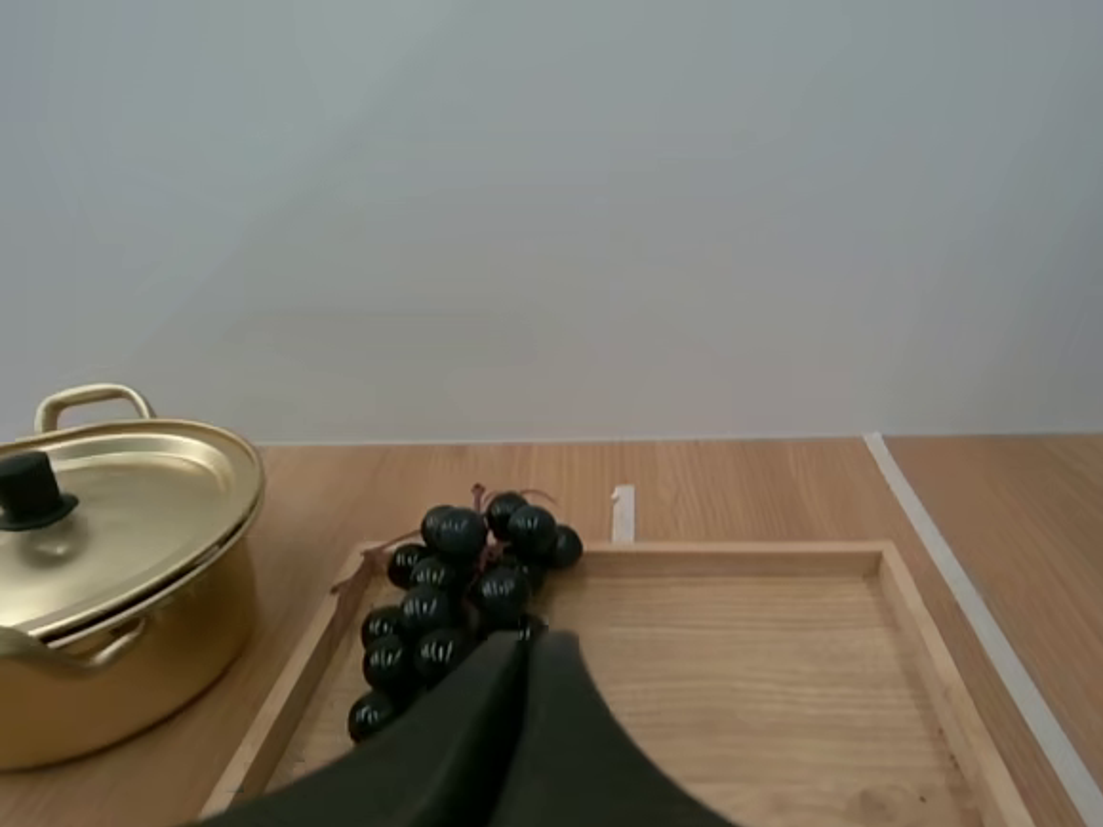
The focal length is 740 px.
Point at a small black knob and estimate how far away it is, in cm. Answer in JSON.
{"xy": [31, 500], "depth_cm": 28.7}
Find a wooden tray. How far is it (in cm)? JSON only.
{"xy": [782, 675], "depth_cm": 30.1}
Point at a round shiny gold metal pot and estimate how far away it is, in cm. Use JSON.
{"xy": [82, 686], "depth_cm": 26.3}
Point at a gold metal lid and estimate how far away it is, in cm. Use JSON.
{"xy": [162, 486], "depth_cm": 32.6}
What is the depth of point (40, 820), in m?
0.26
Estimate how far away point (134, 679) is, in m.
0.28
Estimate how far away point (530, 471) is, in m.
0.47
